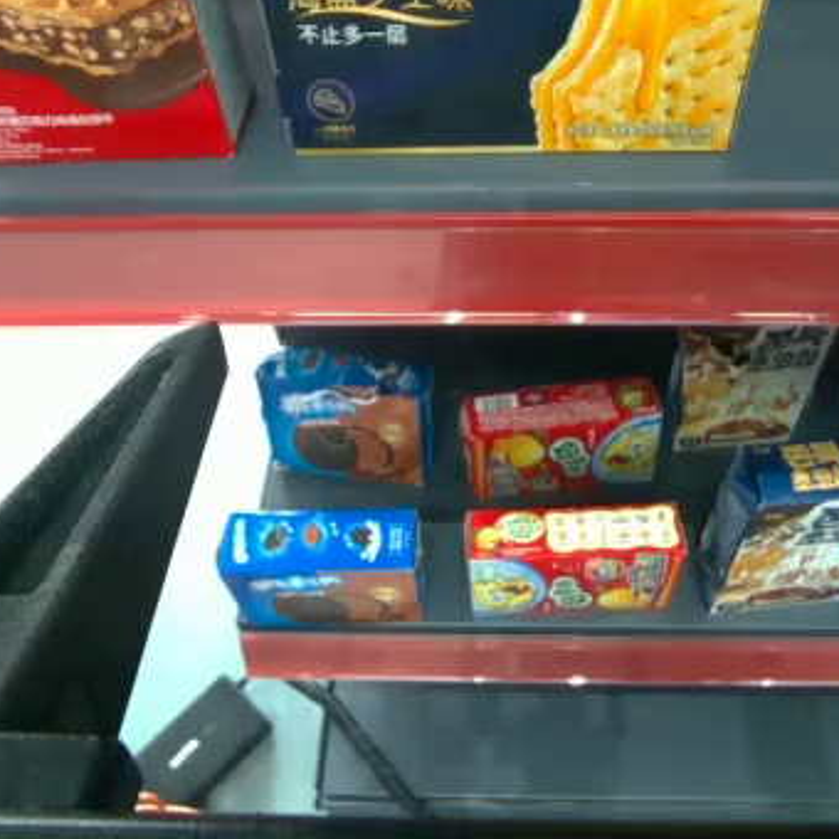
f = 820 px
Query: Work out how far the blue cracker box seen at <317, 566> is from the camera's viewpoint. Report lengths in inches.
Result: 22.6 in.
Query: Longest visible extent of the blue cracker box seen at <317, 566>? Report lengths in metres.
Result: 0.139 m.
